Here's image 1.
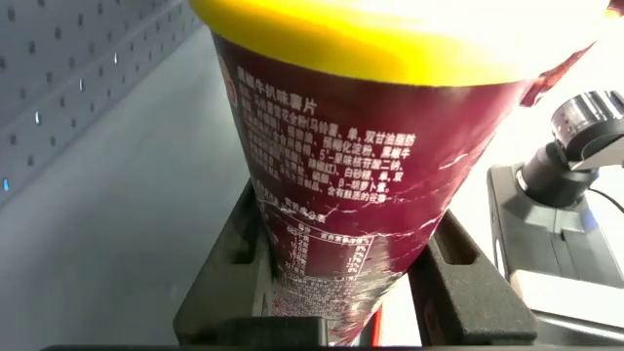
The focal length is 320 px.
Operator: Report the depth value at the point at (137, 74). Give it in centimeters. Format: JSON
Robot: {"result_cm": 36.5}
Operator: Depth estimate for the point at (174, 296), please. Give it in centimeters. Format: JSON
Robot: {"result_cm": 21.8}
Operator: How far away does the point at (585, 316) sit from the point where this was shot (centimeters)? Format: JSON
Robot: {"result_cm": 37.5}
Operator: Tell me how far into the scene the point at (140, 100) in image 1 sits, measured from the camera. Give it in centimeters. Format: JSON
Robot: {"result_cm": 35.0}
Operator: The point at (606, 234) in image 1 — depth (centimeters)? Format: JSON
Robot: {"result_cm": 45.7}
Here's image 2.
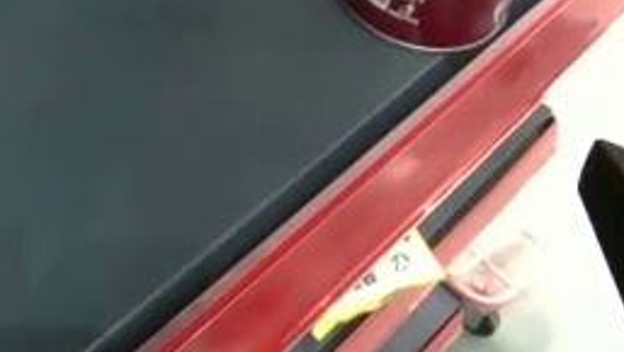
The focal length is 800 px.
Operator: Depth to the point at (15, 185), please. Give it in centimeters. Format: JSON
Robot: {"result_cm": 23.1}
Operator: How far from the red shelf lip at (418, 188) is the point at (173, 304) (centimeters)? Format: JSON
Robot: {"result_cm": 10.7}
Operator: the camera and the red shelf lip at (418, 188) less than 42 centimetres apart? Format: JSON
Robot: {"result": true}
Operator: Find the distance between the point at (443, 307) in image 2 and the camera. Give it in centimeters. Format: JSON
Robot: {"result_cm": 115.8}
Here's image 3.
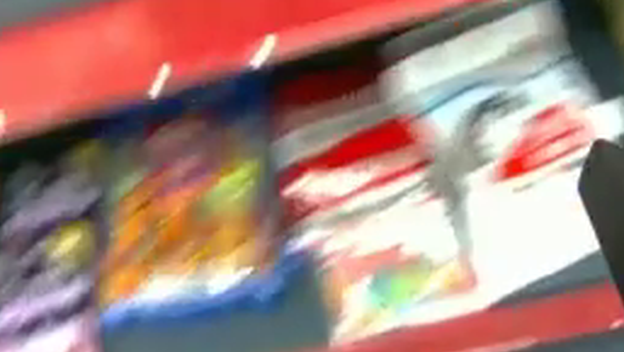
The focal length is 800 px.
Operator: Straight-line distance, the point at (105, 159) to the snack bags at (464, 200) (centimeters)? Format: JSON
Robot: {"result_cm": 33.2}
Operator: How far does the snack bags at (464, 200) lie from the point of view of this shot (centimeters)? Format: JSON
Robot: {"result_cm": 65.9}
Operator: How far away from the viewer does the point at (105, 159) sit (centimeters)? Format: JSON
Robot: {"result_cm": 74.5}
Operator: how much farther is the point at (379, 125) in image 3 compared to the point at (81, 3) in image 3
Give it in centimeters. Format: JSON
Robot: {"result_cm": 39.5}
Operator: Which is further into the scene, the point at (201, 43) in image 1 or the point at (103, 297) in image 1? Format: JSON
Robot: {"result": "point at (201, 43) in image 1"}
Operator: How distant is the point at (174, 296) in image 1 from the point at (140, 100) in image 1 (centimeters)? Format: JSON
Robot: {"result_cm": 23.4}
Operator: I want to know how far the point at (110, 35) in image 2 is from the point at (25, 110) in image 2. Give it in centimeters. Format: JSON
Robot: {"result_cm": 4.3}
